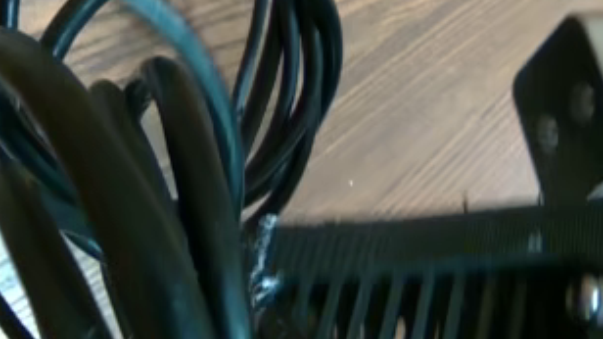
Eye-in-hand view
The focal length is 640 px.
* **larger camera distance the surface at (96, 102) or the surface at (486, 216):** the surface at (486, 216)
* **the surface at (359, 320)/the surface at (376, 73) farther from lens:** the surface at (376, 73)
* **more remote of the surface at (580, 112) and the surface at (484, 265):** the surface at (580, 112)
* **the surface at (96, 102) ↔ the surface at (376, 73) distance:** 9.6 inches
